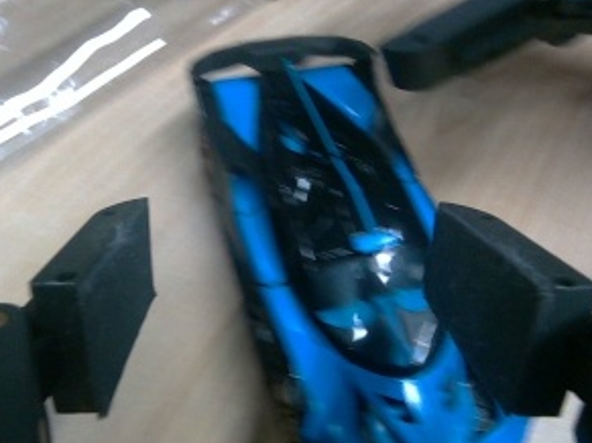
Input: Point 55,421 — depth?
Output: 11.2 cm
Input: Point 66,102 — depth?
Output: 17.2 cm
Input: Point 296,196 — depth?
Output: 13.1 cm
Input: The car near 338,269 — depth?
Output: 12.2 cm
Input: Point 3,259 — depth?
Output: 13.3 cm
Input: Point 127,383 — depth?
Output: 12.1 cm
